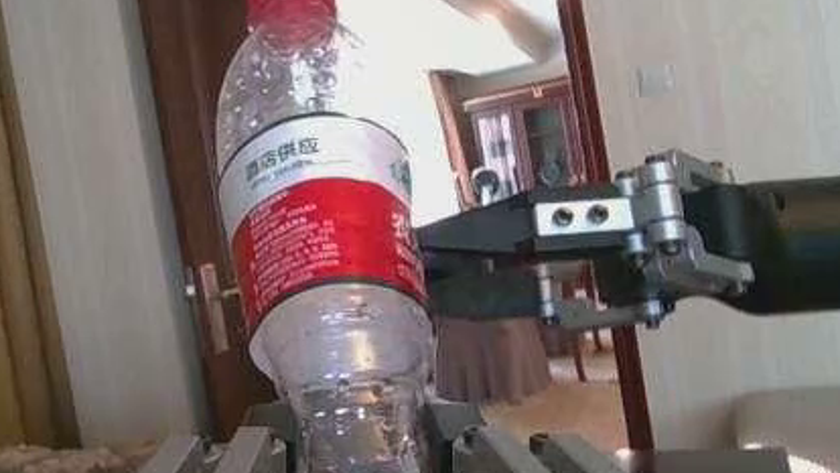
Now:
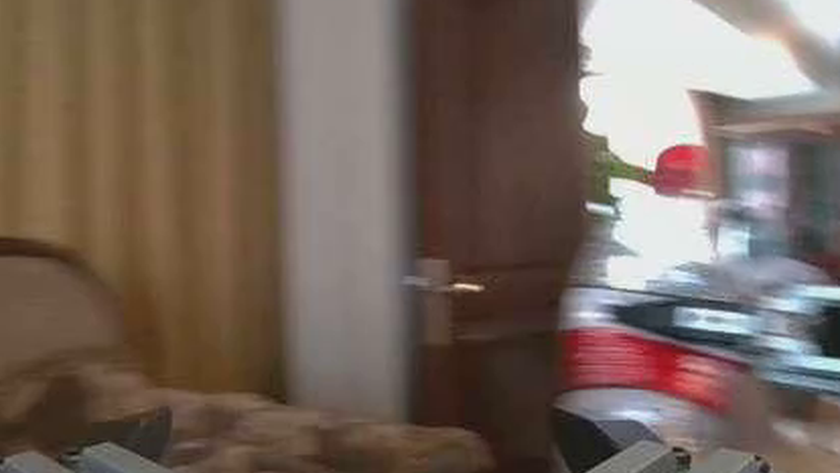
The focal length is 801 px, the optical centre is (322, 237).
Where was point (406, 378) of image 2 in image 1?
[194, 393]
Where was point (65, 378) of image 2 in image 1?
out of view
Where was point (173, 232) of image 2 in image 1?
out of view
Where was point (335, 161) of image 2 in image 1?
[85, 177]
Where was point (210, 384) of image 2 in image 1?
out of view
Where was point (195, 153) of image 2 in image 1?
out of view
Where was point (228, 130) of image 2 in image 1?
out of view
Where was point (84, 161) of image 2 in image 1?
out of view
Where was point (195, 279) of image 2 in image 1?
out of view
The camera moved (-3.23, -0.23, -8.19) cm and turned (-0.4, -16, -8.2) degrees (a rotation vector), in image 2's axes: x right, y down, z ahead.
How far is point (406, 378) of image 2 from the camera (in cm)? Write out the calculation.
Same point in image 1: (194, 393)
Lens distortion: small
Without the rotation = (194, 393) rotated by (0.4, 16, 8.2) degrees = (398, 382)
Disparity in x = 398 - 406 = -8 px, too small to triangulate
Estimated depth: about 225.8 cm
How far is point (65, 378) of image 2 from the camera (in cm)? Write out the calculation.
Same point in image 1: out of view, so can't triangulate
Estimated depth: about 149.2 cm
